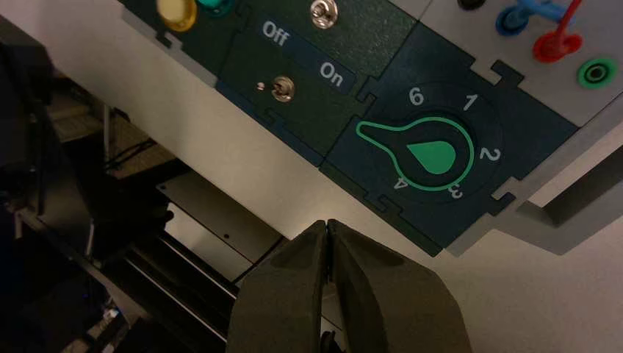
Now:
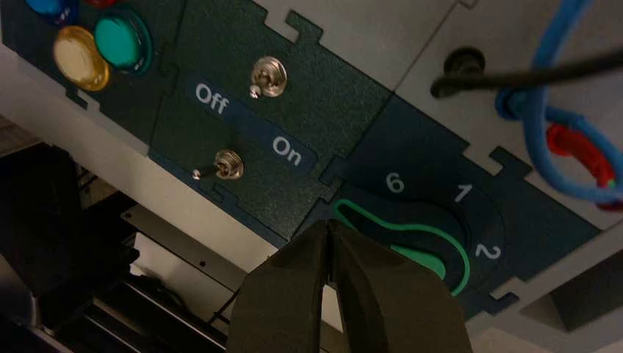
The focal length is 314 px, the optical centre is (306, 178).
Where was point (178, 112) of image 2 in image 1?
[246, 46]
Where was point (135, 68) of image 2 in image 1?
[216, 11]
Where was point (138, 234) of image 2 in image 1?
[170, 204]
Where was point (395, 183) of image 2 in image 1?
[416, 97]
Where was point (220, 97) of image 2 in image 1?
[283, 31]
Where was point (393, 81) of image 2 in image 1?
[419, 10]
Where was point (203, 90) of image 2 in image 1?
[270, 26]
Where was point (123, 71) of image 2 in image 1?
[207, 12]
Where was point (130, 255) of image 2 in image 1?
[166, 215]
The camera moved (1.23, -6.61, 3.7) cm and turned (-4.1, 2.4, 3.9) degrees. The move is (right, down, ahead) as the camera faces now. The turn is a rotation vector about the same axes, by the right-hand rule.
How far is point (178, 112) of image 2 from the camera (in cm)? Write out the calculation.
Match in image 1: (246, 46)
Lens distortion: small
Corrected for the turn = (246, 46) rotated by (4.1, -2.4, -3.9) degrees = (220, 22)
Parallax in y = 22 − 112 = -90 px
Pixels from centre = 22 − 178 = -156 px
Depth = (focal length × move down − pixels from centre × move ahead) / parallax = (314 × (-6.61) − (-156) × 3.7) / (-90) = (-2075.54 − (-577.2)) / (-90) = -1498.34 / (-90) = 16.6 cm
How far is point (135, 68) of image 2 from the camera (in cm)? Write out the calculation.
Match in image 1: (216, 11)
Lens distortion: small
Corrected for the turn = (216, 11) rotated by (4.1, -2.4, -3.9) degrees = (185, -14)
Parallax in y = -14 − 68 = -82 px
Pixels from centre = -14 − 178 = -192 px
Depth = (focal length × move down − pixels from centre × move ahead) / parallax = (314 × (-6.61) − (-192) × 3.7) / (-82) = (-2075.54 − (-710.4)) / (-82) = -1365.14 / (-82) = 16.6 cm
